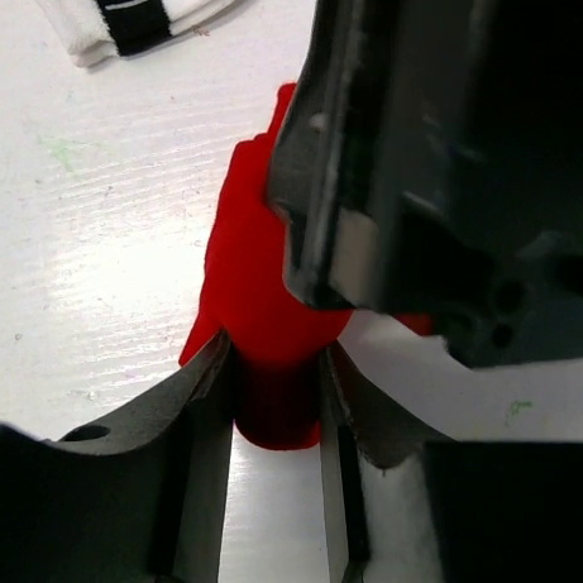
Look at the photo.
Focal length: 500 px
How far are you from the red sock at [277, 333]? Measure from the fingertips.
Around 2.3 cm to the red sock at [277, 333].
